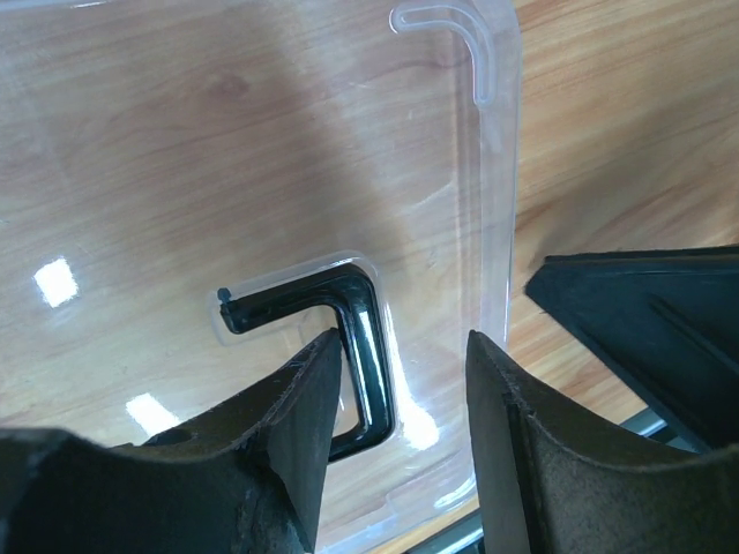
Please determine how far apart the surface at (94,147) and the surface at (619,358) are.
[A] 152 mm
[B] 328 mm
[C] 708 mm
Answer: A
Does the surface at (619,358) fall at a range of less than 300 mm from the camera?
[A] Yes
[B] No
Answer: A
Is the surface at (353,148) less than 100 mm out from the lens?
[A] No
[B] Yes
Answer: A
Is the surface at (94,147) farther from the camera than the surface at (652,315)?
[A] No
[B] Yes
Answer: A
